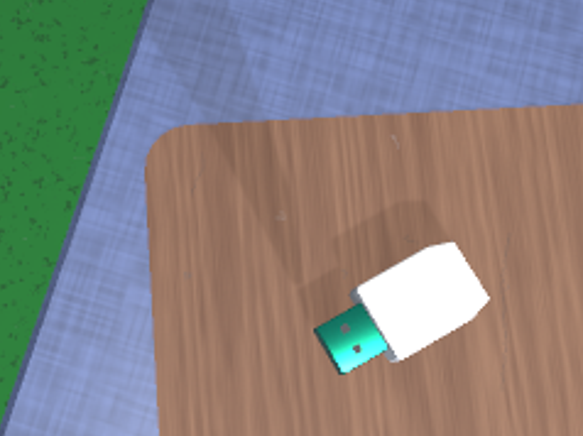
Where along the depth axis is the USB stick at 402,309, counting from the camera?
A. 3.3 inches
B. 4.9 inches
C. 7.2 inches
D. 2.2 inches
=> C
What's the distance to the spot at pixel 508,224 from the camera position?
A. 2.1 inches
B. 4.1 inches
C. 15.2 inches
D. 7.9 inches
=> D
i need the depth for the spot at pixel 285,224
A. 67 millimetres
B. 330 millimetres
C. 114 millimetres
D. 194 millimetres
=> D
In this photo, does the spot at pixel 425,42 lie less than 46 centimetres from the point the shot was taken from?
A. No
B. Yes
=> B
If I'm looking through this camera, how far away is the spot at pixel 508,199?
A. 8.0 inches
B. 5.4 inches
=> A
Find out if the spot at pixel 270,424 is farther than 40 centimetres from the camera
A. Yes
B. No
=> B
